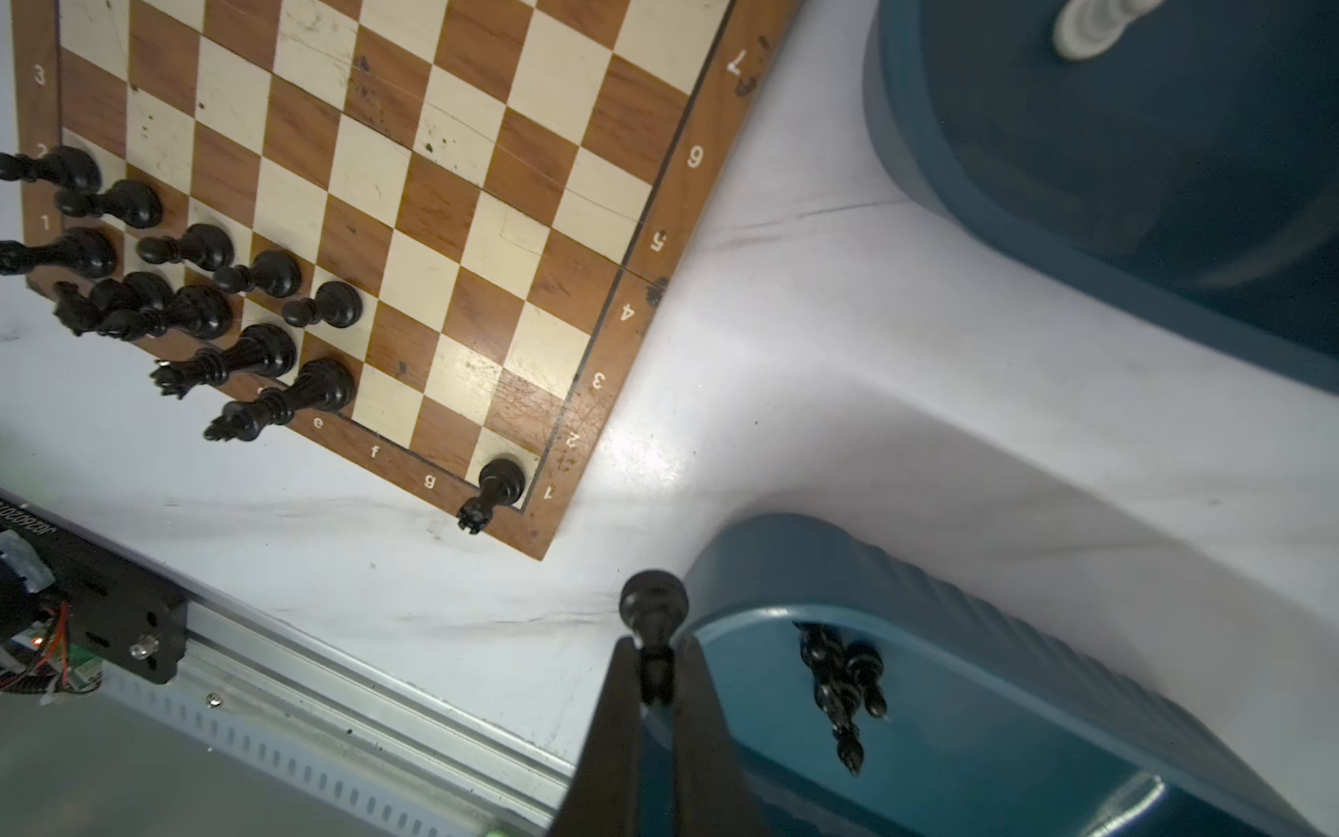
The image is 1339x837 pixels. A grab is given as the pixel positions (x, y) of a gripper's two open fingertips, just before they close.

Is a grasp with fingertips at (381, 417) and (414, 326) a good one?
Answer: No

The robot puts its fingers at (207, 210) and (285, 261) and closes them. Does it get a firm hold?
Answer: No

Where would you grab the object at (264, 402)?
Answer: [[260, 375], [332, 416]]

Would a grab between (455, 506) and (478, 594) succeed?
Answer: No

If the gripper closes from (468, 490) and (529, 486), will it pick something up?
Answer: Yes

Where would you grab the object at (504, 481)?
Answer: [[460, 451], [534, 518]]

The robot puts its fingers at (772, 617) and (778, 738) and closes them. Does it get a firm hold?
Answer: No

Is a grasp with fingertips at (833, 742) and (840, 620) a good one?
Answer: Yes

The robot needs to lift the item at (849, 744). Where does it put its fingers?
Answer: [[810, 723], [862, 644]]

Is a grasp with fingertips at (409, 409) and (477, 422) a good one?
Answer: No

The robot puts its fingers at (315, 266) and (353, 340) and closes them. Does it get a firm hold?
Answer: Yes

